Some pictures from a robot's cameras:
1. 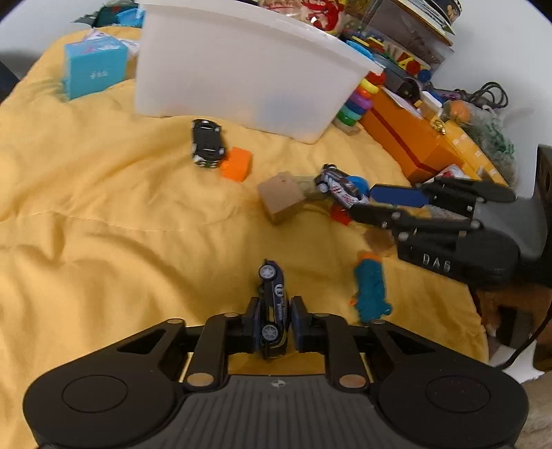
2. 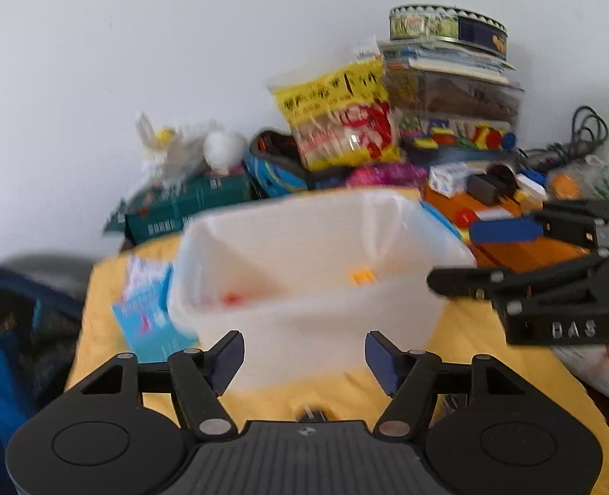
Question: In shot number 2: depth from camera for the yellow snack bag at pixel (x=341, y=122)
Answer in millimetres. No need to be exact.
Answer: 584 mm

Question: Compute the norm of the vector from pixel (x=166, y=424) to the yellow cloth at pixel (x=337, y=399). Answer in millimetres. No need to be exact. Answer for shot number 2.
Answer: 268 mm

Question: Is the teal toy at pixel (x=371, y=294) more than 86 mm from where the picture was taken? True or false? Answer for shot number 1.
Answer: true

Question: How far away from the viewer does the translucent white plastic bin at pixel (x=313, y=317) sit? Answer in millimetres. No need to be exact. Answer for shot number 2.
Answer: 246 mm

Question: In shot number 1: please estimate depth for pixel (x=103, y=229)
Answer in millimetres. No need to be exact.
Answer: 150 mm

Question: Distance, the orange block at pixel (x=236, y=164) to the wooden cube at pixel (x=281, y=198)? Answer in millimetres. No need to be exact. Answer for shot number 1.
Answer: 60 mm

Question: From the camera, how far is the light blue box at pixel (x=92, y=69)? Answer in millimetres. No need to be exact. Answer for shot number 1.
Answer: 197 mm

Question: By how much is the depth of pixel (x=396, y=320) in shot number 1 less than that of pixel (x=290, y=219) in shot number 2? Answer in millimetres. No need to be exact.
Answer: 166 mm

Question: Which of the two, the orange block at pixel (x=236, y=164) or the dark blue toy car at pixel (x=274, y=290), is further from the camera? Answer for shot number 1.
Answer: the orange block

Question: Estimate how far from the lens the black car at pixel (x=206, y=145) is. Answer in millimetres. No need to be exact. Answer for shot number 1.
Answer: 217 mm

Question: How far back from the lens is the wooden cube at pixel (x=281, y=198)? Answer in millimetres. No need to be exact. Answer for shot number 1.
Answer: 200 mm

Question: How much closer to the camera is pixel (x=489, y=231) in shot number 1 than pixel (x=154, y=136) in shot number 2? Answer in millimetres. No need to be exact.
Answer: 346 mm

